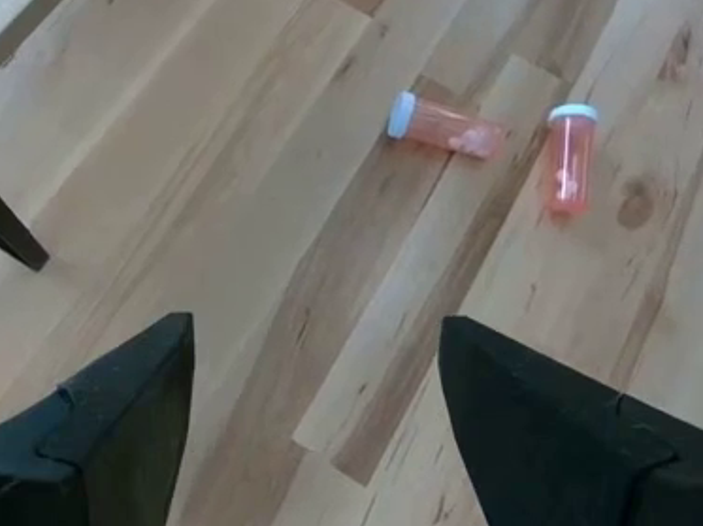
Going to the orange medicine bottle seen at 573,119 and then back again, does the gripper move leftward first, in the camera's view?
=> No.
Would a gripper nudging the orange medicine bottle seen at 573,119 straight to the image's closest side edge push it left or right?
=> Right.
